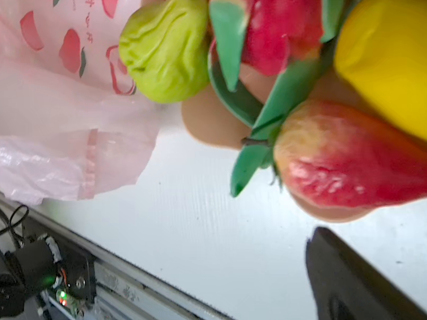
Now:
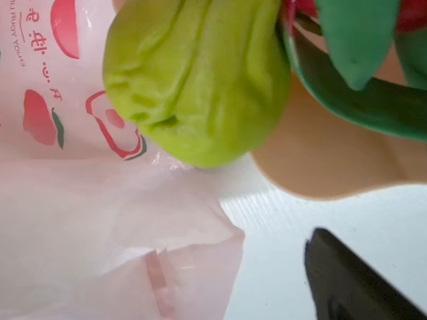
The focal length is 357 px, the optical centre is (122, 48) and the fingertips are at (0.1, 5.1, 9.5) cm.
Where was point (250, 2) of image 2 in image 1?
[186, 30]
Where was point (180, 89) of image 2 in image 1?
[151, 55]
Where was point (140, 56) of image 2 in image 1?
[139, 33]
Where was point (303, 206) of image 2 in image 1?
[194, 144]
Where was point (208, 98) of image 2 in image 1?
[161, 64]
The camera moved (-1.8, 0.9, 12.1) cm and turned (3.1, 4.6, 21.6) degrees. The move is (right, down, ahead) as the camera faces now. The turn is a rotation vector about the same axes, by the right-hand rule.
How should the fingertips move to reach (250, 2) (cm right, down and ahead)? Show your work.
Same point in image 1: (186, 30)
Lens distortion: small
Corrected for the turn = (186, 30) rotated by (-3.1, -4.6, -21.6) degrees = (150, 32)
Parallax in x = 150 - 250 = -100 px
Pixels from centre = 150 - 122 = 28 px
Depth = (focal length * move right - pixels from centre * move ahead) / parallax = (357 * (-1.8) - 28 * 12.1) / (-100) = (-642.6 - 338.8) / (-100) = -981.4 / (-100) = 9.8 cm
Right of the camera = (x - centre x) * depth / focal length = (250 - 122) * 9.8 / 357 = 3.5 cm
Down from the camera = (y - centre y) * depth / focal length = (2 - 48) * 9.8 / 357 = -1.3 cm
From the fingertips = (right, down, depth) - fingertips = (3.5, -1.3, 9.8) - (0.1, 5.1, 9.5) = (3.4, -6.4, 0.3) cm
Between the fingers? no
